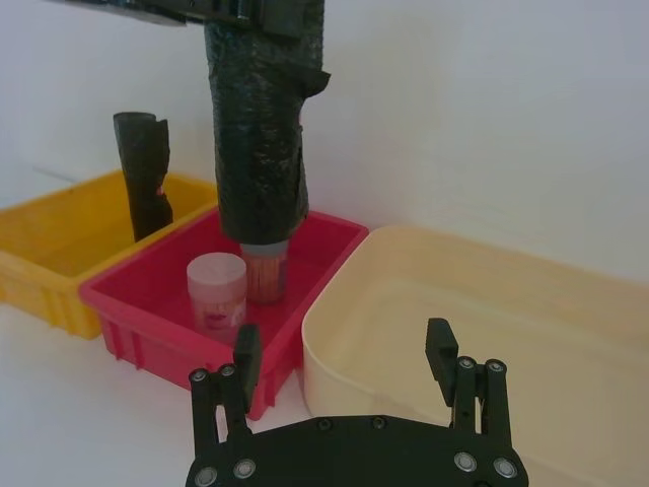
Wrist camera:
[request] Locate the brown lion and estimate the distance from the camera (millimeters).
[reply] no brown lion in this image
[request] At which pixel can you see a cream tray, and how far away, in millimeters?
[reply] [487, 254], 433 mm
